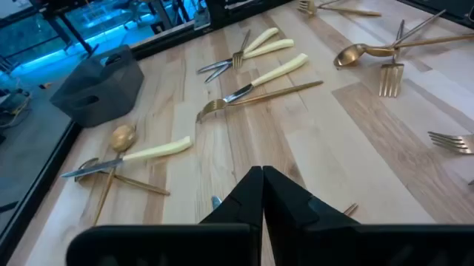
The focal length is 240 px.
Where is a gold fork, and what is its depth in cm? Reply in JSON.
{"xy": [238, 56], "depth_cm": 51.5}
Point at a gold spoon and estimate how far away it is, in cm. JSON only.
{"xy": [351, 54], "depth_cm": 38.0}
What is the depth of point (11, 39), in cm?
384.2
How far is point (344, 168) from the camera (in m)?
0.263
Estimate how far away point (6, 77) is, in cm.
381.4
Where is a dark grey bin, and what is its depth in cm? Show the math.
Position in the image: (94, 97)
Endpoints: (61, 109), (140, 69)
Apparent size = √((140 - 61)² + (109 - 69)²) = 89 px
True size ≈ 19.0 cm
Depth = focal length × true size / apparent size = 240 × 19.0 / 89 = 51.2 cm
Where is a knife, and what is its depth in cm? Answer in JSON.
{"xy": [175, 147], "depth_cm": 36.4}
